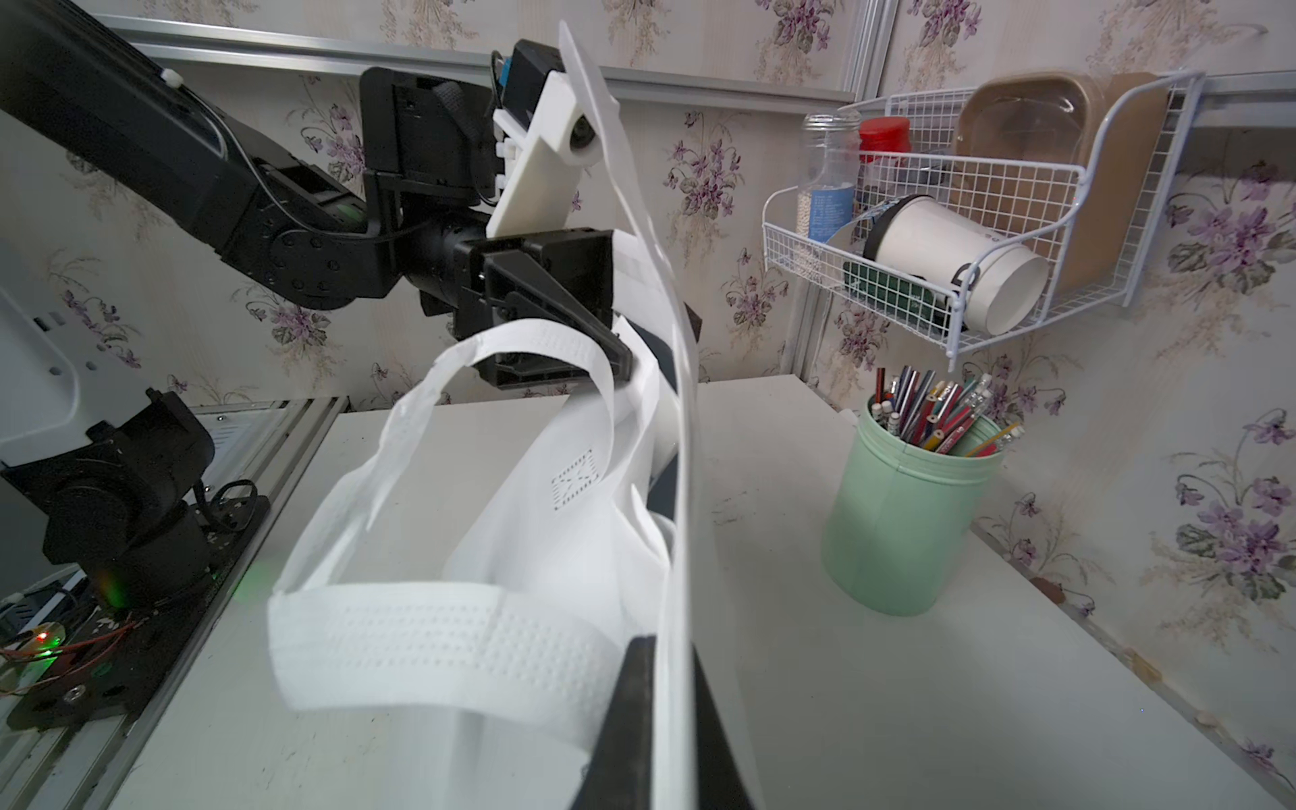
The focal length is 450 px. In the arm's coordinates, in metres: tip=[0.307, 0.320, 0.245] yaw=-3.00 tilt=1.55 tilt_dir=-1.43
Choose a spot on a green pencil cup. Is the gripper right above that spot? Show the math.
Green pencil cup: pixel (902, 516)
Spot straight below the gripper: (655, 661)
Error right in the picture ≈ 0.201 m
Error up in the picture ≈ 0.219 m
Picture right, in the arm's axes = (cos(yaw), sin(yaw)) = (cos(-3.00), sin(-3.00)) = (-0.990, -0.141)
Picture up, in the arm's axes = (-sin(yaw), cos(yaw)) = (0.141, -0.990)
Move = error right × picture right + error up × picture up = 0.201 × (-0.990, -0.141) + 0.219 × (0.141, -0.990) = (-0.168, -0.245) m
Goal = tip + move = (0.307, 0.320) + (-0.168, -0.245) = (0.139, 0.075) m
Length of the move = √((-0.168)² + (-0.245)²) = 0.297 m
Lined up (within 0.02 m)? 0.297 ≥ 0.02, so no
